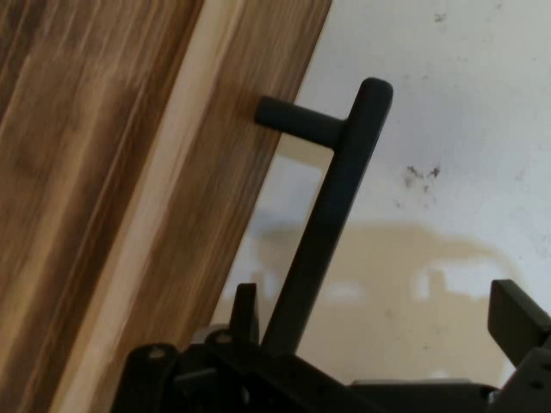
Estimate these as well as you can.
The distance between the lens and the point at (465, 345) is 27.6 cm.
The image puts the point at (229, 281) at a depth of 31.1 cm.
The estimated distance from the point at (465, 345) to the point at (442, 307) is 2.2 cm.
